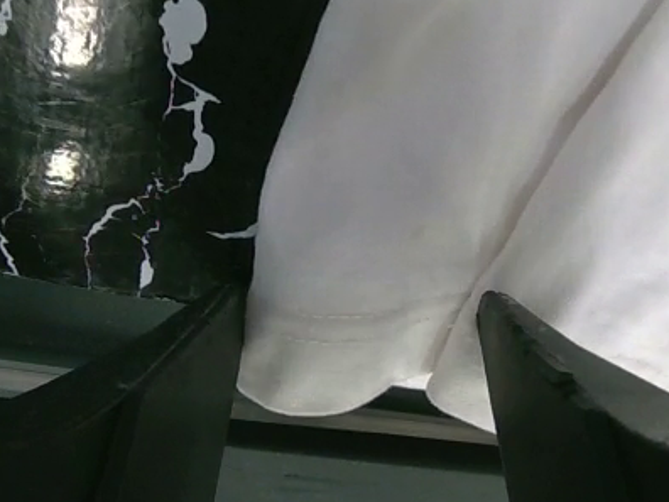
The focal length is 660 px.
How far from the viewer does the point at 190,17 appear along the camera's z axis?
0.409ft

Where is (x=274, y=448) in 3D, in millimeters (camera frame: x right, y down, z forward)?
(-16, 54, 185)

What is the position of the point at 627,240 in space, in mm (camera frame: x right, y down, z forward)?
(66, -2, 146)

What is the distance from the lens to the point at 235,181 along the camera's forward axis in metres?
0.143

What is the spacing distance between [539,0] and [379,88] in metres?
0.035

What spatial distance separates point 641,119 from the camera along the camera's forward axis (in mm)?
133

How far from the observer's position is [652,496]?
61 mm

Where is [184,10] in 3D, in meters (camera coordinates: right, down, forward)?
(-0.028, -0.045, 0.124)

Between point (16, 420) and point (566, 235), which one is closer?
point (16, 420)

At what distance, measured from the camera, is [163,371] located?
0.098 m

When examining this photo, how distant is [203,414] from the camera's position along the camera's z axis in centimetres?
11.9

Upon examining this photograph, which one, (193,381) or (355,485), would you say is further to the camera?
(355,485)

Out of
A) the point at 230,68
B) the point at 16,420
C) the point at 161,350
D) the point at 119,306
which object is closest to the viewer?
the point at 16,420

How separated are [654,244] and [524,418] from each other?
61mm

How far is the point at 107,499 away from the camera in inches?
3.09

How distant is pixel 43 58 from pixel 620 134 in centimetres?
11.6

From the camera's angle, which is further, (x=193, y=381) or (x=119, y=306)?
(x=119, y=306)

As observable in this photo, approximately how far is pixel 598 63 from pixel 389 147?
46mm

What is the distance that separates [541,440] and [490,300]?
4.5cm

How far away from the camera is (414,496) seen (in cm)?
19.9

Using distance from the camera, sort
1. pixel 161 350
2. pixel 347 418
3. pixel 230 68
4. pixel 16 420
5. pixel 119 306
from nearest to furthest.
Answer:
pixel 16 420, pixel 161 350, pixel 230 68, pixel 119 306, pixel 347 418

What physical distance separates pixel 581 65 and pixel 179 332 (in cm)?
9.3

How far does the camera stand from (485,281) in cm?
14.9
